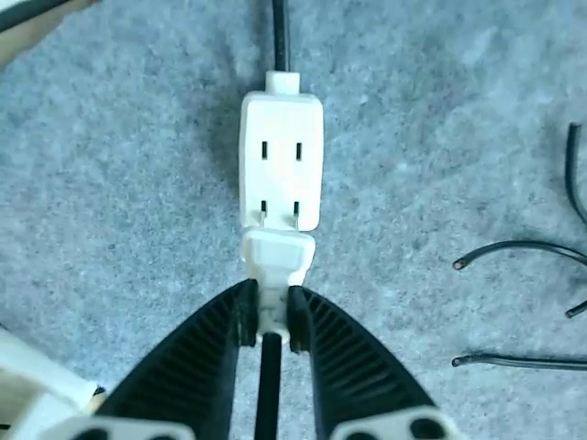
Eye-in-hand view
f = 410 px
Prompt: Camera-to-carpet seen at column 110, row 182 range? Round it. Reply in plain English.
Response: It's roughly 16 cm from the lens.

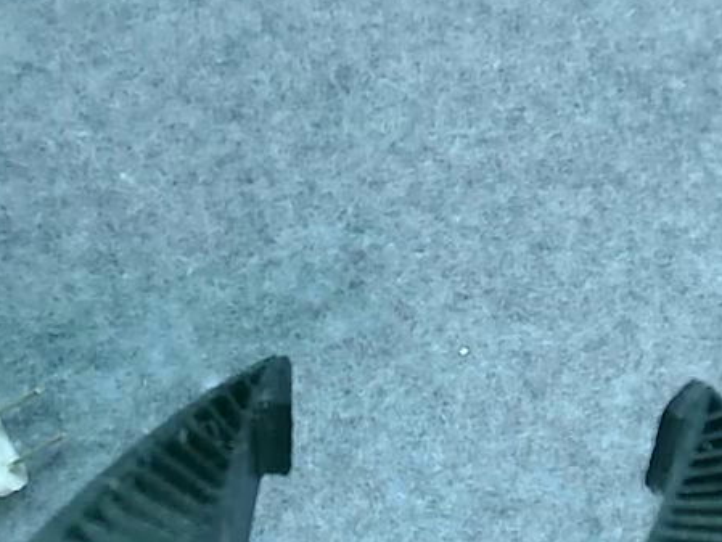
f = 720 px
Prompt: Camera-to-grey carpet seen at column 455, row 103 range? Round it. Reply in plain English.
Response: It's roughly 20 cm from the lens.

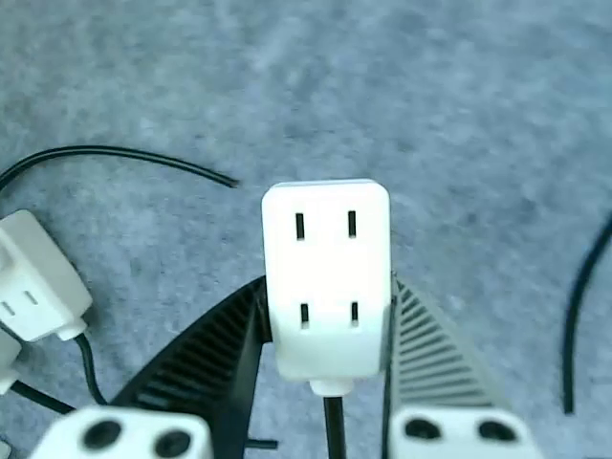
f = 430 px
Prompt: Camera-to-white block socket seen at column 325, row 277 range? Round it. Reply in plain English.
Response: It's roughly 11 cm from the lens.

